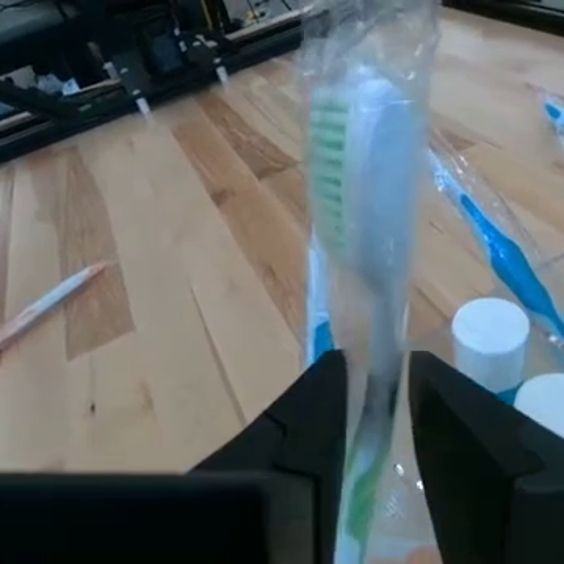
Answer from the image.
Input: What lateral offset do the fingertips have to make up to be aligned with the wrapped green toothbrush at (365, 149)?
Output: 4 millimetres to the left, approximately.
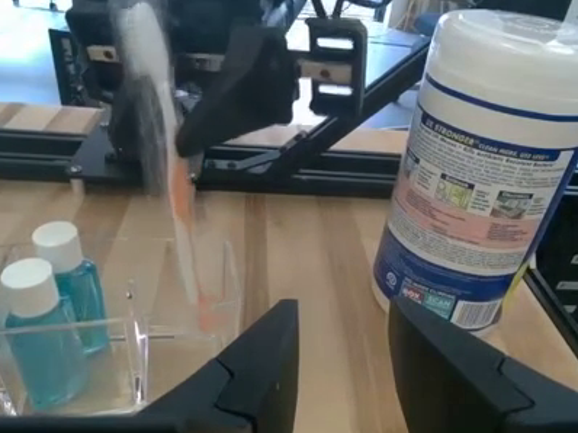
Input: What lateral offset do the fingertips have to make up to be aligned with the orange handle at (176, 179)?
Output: 72 millimetres to the left, approximately.
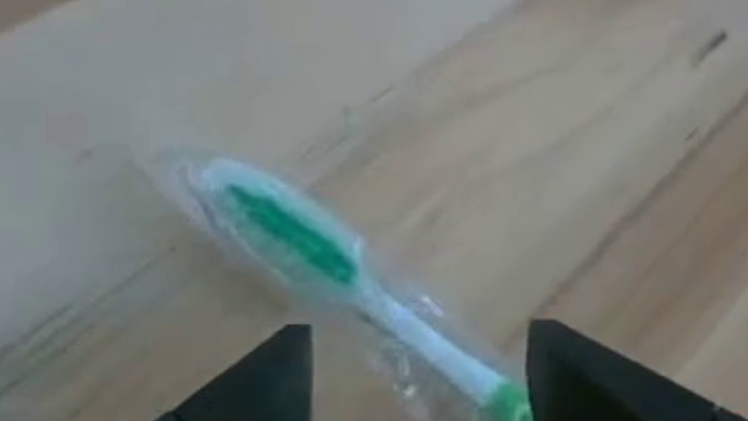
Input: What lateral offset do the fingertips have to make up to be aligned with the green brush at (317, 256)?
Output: 19 millimetres to the left, approximately.
